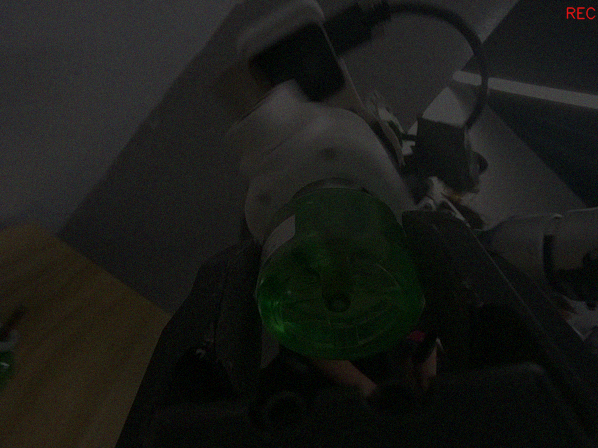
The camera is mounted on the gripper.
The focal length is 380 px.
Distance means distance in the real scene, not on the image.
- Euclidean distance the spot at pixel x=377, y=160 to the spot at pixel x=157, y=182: 60.9cm
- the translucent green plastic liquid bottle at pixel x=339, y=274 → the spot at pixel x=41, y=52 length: 31.3cm
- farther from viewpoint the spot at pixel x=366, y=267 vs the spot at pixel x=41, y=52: the spot at pixel x=41, y=52
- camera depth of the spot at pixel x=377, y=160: 12.6cm
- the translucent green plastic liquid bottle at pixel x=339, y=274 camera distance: 9.6cm
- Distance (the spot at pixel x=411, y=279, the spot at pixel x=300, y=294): 2.8cm
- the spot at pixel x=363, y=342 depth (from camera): 10.3cm
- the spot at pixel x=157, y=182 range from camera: 66.9cm
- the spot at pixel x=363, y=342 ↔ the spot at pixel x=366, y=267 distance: 2.3cm
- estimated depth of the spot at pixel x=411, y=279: 9.5cm
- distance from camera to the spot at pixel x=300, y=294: 10.0cm
